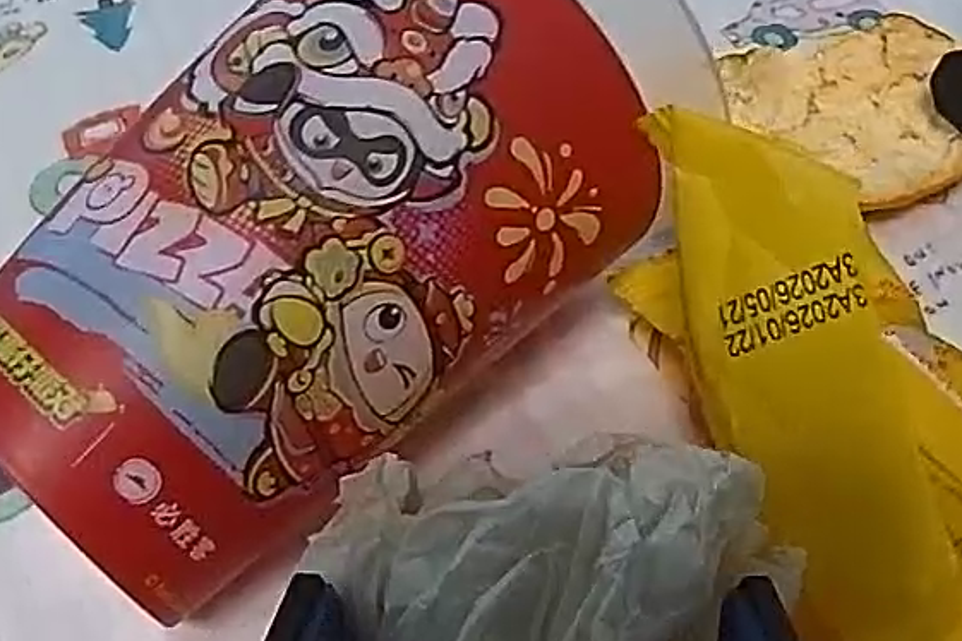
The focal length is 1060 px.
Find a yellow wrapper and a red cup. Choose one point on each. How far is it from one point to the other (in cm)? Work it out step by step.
Yellow wrapper: pixel (844, 372), depth: about 13.1 cm
Red cup: pixel (300, 244), depth: about 13.8 cm
Offset in the image plane: about 7.3 cm
Depth offset = 13.8 - 13.1 = 0.7 cm
Straight-line distance = sqrt(offset in the image plane^2 + depth offset^2) = sqrt(7.3^2 + 0.7^2) = 7.3 cm
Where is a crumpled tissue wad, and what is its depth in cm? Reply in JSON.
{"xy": [553, 621], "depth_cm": 11.5}
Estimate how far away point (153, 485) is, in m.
0.130
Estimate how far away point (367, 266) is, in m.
0.142
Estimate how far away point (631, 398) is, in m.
0.195
